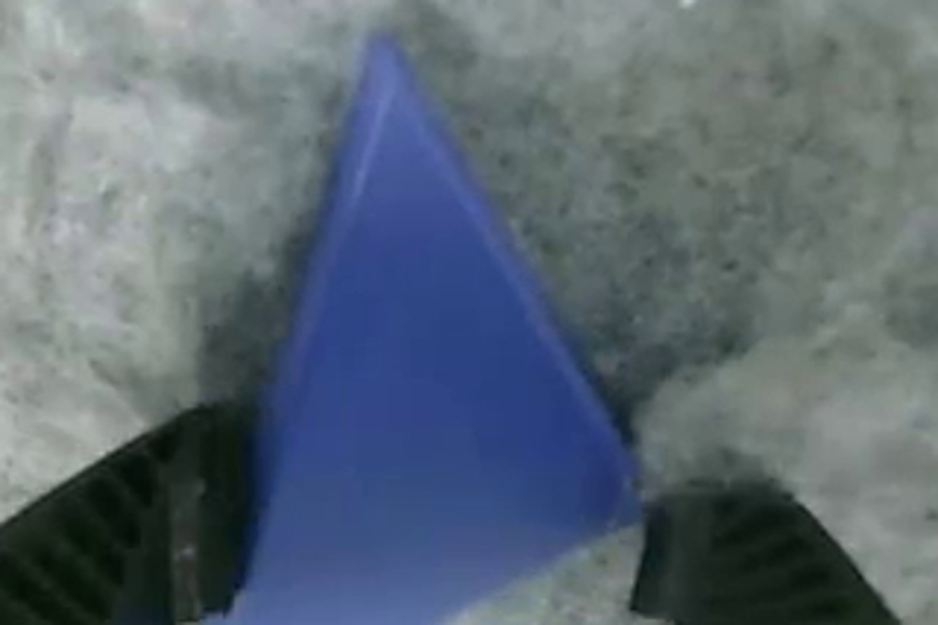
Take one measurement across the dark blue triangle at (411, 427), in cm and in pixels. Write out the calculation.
Physical span: about 3.3 cm
Edge pixels: (267, 390), (634, 484)
Span in the image = sqrt((634 - 267)^2 + (484 - 390)^2) = 379 px
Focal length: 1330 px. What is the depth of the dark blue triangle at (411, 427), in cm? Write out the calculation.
Distance from the camera = focal length * physical span / span in the image = 1330 * 3.3 / 379 = 11.6 cm
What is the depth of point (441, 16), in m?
0.10
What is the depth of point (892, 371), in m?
0.11
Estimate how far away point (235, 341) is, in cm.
11.5
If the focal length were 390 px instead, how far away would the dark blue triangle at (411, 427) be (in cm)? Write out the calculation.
Distance from the camera = focal length * physical span / span in the image = 390 * 3.3 / 379 = 3.4 cm
